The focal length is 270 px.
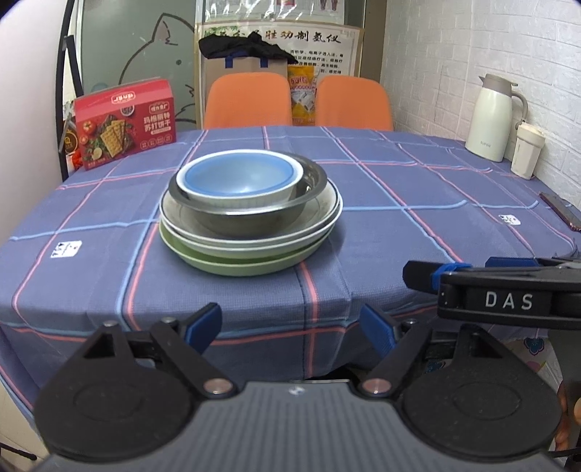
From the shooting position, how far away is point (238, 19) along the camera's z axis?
1070 mm

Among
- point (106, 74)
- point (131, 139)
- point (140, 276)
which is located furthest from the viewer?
point (106, 74)

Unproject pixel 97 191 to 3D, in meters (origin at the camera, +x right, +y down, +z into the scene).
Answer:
(-0.321, -0.079, 0.335)

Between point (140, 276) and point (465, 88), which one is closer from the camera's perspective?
point (140, 276)

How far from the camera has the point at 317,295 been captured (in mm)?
201

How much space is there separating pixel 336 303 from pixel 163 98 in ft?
1.783

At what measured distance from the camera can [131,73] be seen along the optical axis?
1.137 meters

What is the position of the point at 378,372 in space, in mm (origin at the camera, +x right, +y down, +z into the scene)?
(21, 35, 65)

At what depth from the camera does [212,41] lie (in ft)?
3.347

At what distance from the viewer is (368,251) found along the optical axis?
0.810 ft

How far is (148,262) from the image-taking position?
21.7cm

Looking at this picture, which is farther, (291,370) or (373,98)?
(373,98)

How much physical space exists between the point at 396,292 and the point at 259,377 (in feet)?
0.465

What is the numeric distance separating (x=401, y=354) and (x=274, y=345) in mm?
148

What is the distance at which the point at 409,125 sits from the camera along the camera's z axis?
46.28 inches

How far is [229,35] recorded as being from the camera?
1118mm

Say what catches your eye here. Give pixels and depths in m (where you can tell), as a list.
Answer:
- blue checked table (399, 189): 0.369 m
- green plate (236, 267): 0.197 m
- white plate (254, 241): 0.192 m
- white thermos jug (495, 116): 0.543 m
- cream cup (526, 150)
- dark phone (560, 210)

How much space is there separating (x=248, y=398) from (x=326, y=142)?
554 mm
